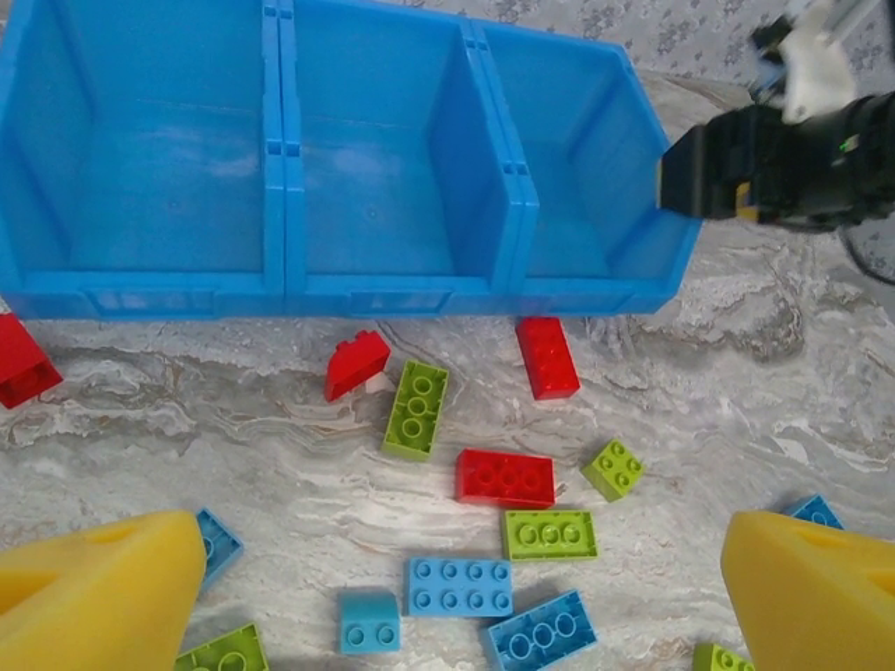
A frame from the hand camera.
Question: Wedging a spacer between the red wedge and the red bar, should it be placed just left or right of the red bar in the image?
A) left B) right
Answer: A) left

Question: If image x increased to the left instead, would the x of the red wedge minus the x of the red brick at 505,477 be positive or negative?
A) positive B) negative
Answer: A) positive

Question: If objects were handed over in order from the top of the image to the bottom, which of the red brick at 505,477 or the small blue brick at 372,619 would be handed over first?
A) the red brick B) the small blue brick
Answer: A) the red brick

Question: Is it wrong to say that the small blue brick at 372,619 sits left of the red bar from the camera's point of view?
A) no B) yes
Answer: A) no

